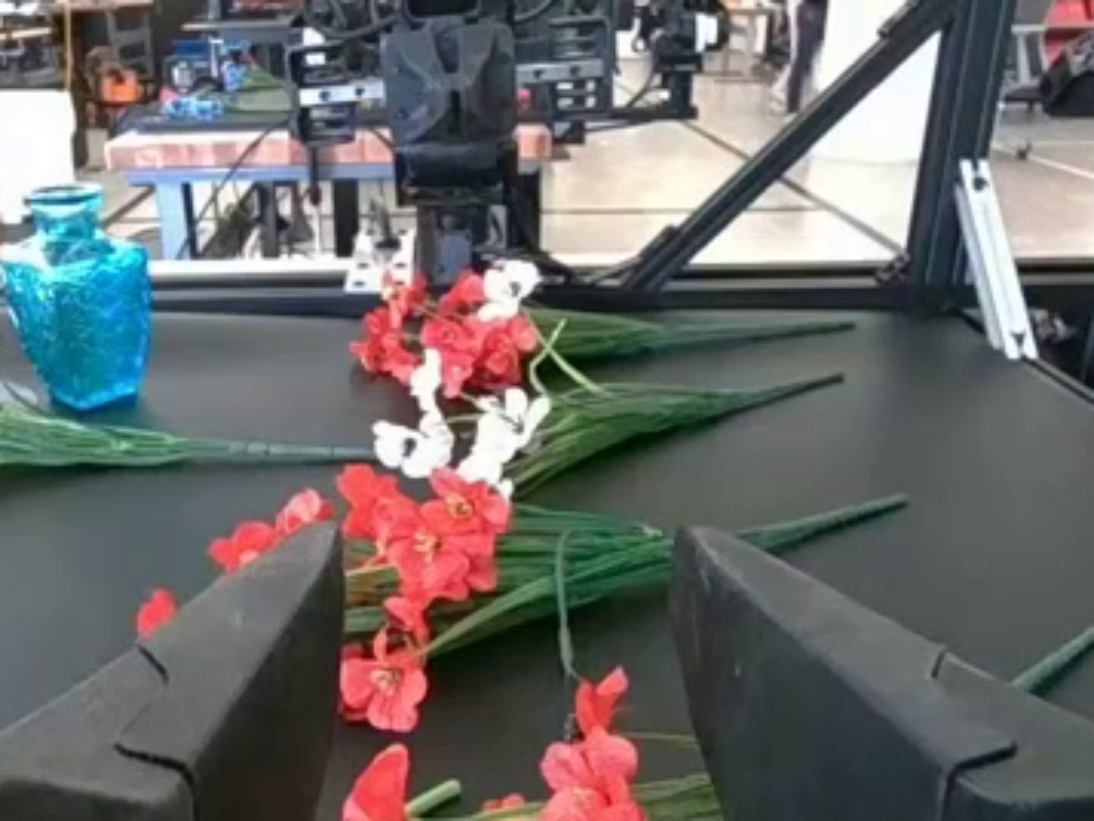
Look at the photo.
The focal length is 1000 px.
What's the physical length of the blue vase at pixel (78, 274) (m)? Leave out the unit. 0.129
